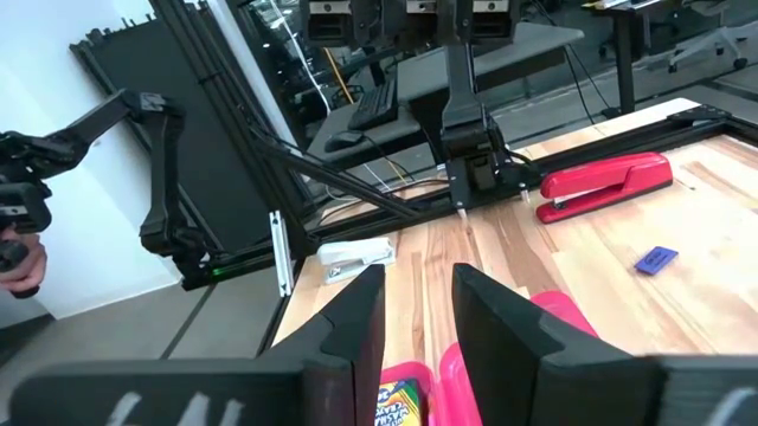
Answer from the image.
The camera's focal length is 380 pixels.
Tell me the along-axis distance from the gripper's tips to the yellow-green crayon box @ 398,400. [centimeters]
About 17.5 cm
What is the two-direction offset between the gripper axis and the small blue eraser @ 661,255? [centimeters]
Right by 29.2 cm, down by 13.6 cm
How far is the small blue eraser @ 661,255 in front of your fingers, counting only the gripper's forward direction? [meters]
About 0.282 m
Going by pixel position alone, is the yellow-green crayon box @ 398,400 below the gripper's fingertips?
Yes
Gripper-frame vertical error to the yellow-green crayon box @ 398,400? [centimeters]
Down by 23.2 cm
